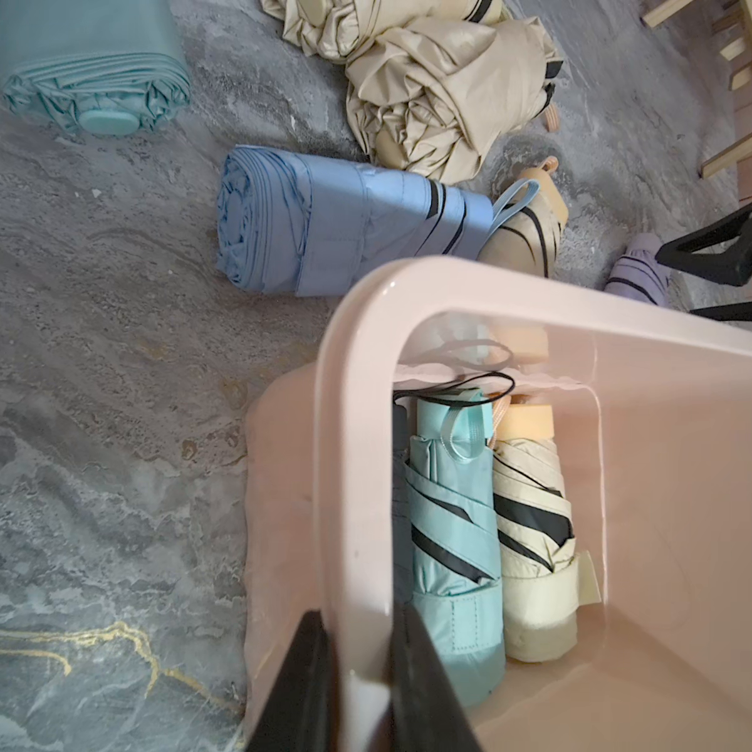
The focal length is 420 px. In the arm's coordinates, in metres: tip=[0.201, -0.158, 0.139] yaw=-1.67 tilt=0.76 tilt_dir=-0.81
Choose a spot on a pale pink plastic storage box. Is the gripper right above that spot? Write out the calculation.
Pale pink plastic storage box: at (689, 669)
Where the gripper would land: (220, 515)
Gap right in the image ≈ 0.225 m
Gap up in the image ≈ -0.083 m
Image right, in the arm's axes = (cos(yaw), sin(yaw)) = (cos(-1.67), sin(-1.67)) = (-0.099, -0.995)
Image up, in the arm's axes = (-sin(yaw), cos(yaw)) = (0.995, -0.099)
Move = gap right × image right + gap up × image up = 0.225 × (-0.099, -0.995) + (-0.083) × (0.995, -0.099) = (-0.105, -0.216) m
Goal = tip + move = (0.201, -0.158) + (-0.105, -0.216) = (0.096, -0.374) m
Distance to move = √((-0.105)² + (-0.216)²) = 0.240 m
Lined up (within 0.02 m)? 0.240 ≥ 0.02, so no
